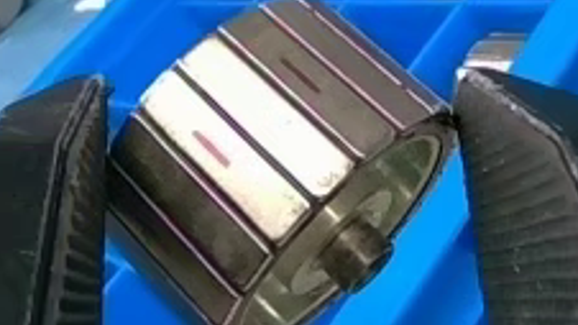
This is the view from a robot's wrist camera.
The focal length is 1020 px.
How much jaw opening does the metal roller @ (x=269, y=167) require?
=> My estimate is 1.4 in.
